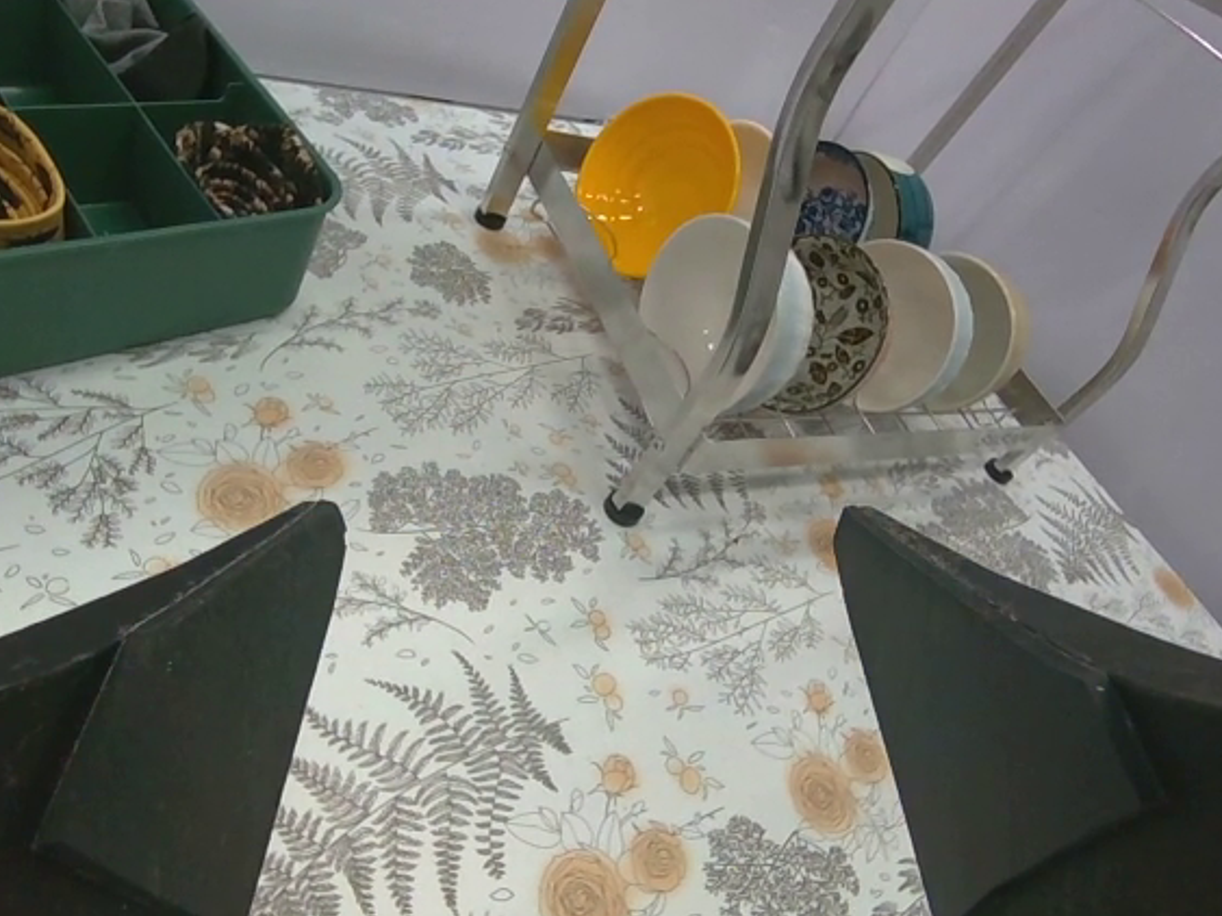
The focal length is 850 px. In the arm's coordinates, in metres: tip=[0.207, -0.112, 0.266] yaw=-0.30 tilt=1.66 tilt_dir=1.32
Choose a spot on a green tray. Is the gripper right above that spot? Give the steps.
Green tray: at (150, 268)
Spot straight below the gripper: (303, 913)
Gap right in the image ≈ -0.142 m
Gap up in the image ≈ 0.232 m
Image right, in the arm's axes = (cos(yaw), sin(yaw)) = (cos(-0.30), sin(-0.30)) = (0.955, -0.296)
Image up, in the arm's axes = (-sin(yaw), cos(yaw)) = (0.296, 0.955)
Move = gap right × image right + gap up × image up = -0.142 × (0.955, -0.296) + 0.232 × (0.296, 0.955) = (-0.067, 0.264) m
Goal = tip + move = (0.207, -0.112) + (-0.067, 0.264) = (0.140, 0.152) m
Distance to move = √((-0.067)² + 0.264²) = 0.272 m
Lined up (within 0.02 m)? 0.272 ≥ 0.02, so no
